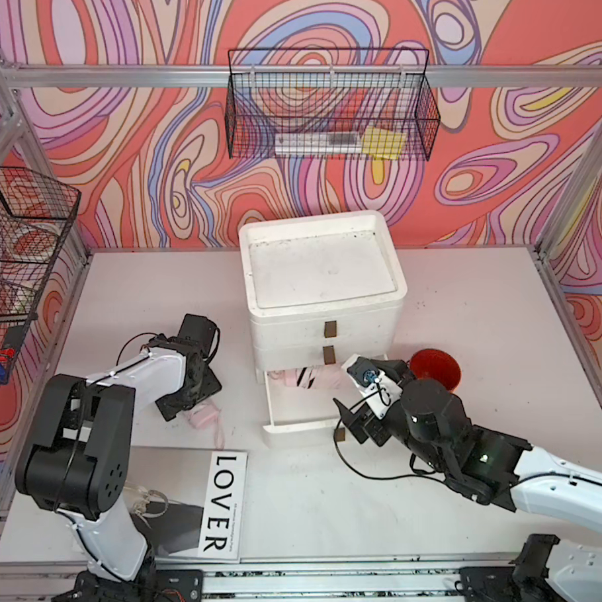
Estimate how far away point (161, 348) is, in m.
0.698
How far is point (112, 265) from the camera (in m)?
1.259
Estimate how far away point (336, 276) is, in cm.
86.2
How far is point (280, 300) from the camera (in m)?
0.821
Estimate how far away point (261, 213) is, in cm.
118.8
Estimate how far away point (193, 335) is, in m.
0.793
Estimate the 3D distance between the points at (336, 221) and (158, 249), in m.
0.558
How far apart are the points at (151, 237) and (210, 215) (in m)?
0.173
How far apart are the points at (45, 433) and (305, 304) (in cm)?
44.1
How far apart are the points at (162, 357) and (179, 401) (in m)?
0.229
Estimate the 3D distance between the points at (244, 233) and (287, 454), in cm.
41.4
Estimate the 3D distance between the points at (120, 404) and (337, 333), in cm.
42.9
